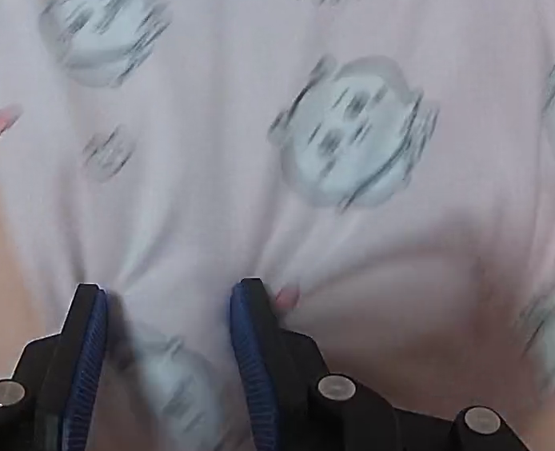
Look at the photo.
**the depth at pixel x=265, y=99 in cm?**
Pixel x=265, y=99 lies at roughly 12.4 cm from the camera.

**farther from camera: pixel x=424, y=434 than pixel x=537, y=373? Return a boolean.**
false

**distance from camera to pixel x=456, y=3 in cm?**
The depth at pixel x=456, y=3 is 13.3 cm.

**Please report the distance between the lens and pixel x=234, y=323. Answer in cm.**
The camera is separated from pixel x=234, y=323 by 10.8 cm.

